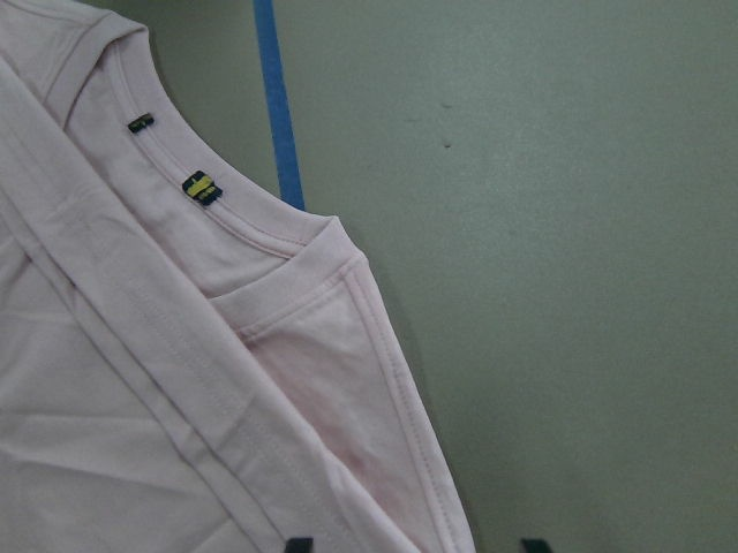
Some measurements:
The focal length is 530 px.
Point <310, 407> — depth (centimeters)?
21.0 cm.

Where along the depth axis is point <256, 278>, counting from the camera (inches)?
It's about 9.0 in away.

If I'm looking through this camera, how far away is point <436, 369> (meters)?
Roughly 0.212 m from the viewpoint.

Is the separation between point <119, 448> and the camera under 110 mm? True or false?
false

